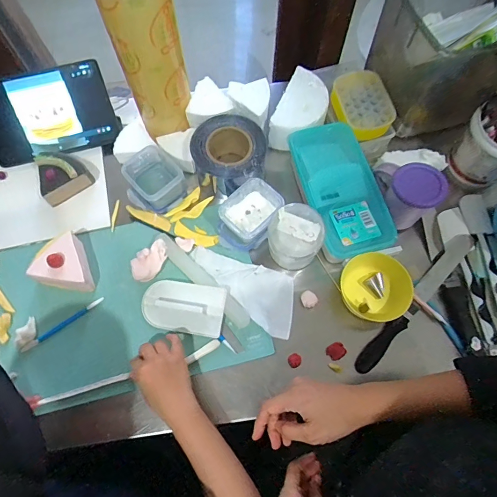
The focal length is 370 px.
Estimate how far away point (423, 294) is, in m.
0.628
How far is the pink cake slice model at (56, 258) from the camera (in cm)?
62.9
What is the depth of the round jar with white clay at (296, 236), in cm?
62.9
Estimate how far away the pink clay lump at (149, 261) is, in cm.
65.2
